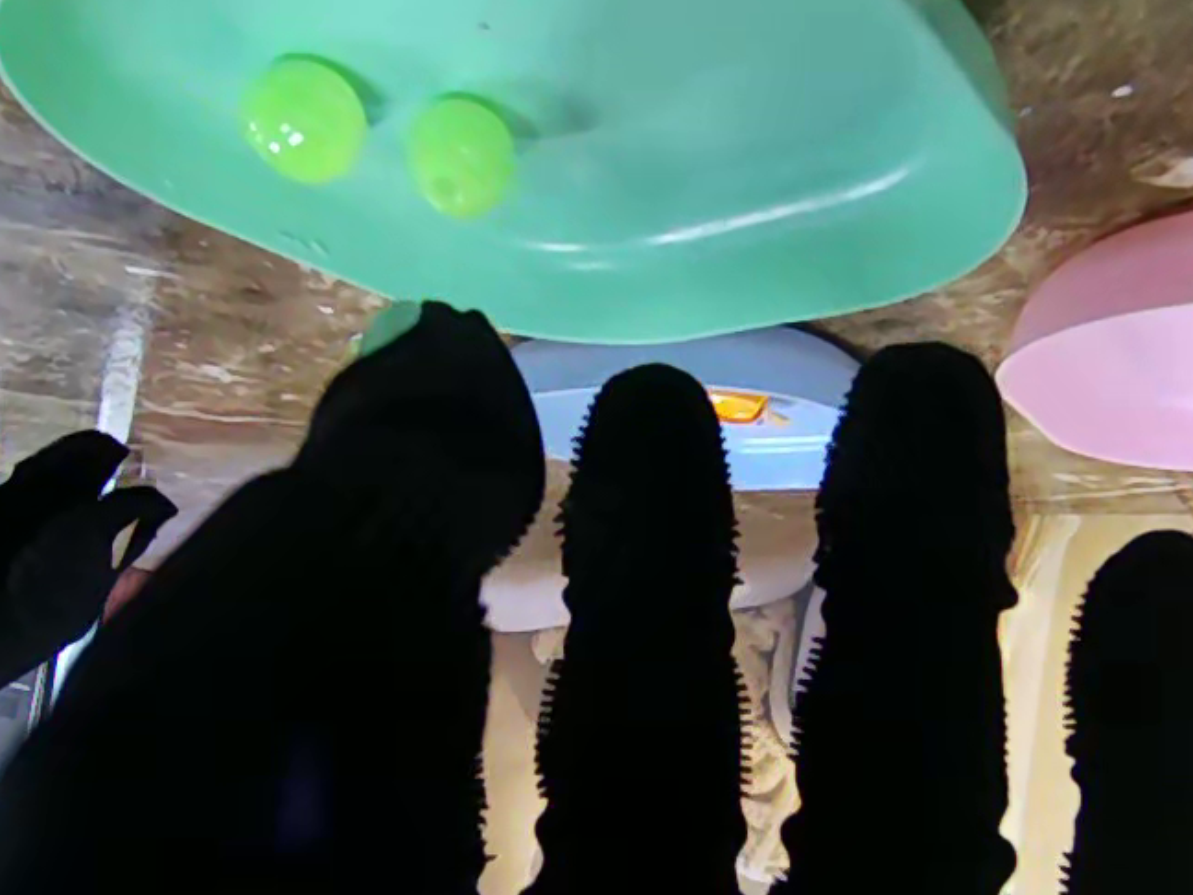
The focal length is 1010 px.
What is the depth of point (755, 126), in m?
0.169
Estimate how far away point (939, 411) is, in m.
0.106
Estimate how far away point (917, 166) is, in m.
0.159
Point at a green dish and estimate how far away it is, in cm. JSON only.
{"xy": [682, 133], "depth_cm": 17.6}
